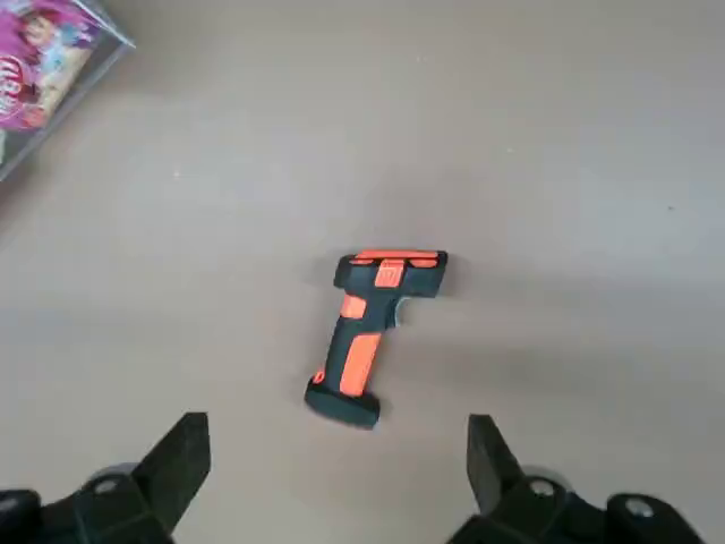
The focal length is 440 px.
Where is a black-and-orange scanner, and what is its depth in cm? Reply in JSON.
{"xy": [376, 280], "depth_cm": 40.9}
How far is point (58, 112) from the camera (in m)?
0.463
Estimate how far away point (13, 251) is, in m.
0.485
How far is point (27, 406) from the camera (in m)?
0.502
